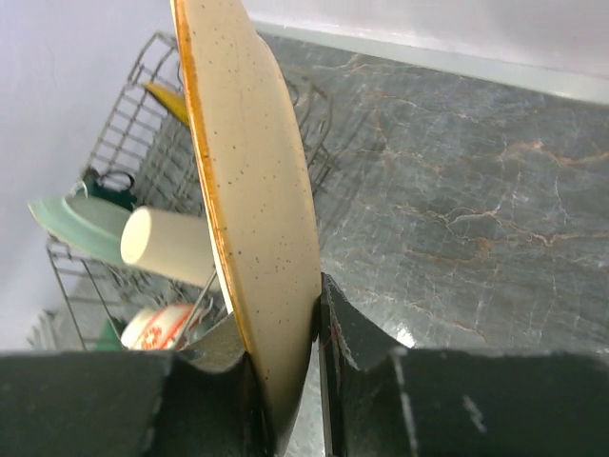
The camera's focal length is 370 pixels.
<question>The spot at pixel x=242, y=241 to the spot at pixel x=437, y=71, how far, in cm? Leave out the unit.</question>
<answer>38.0</answer>
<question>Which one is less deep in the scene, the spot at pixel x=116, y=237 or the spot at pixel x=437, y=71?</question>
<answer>spot at pixel x=437, y=71</answer>
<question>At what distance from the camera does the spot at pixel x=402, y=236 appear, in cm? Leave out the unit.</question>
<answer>35.7</answer>
